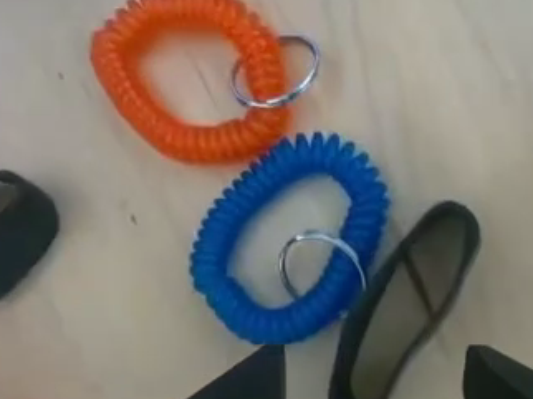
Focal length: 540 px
Quick check: if the gripper pushes 10 centimeters straight ahead, do the fingertips go beyond the orange coil wristband at (177, 7)?
=> yes
gripper too close to the orange coil wristband at (177, 7). which way should it move sideways, left or right?
=> right
